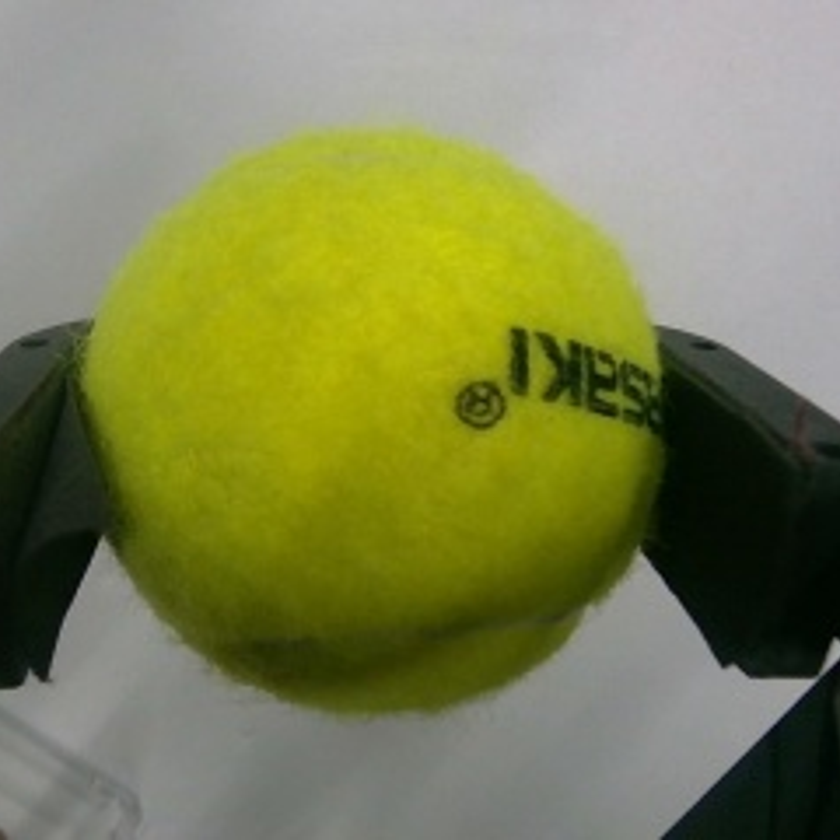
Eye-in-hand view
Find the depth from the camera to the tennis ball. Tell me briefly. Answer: Approximately 7.7cm.
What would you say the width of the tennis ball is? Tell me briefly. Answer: Around 6.6cm, I'd say.
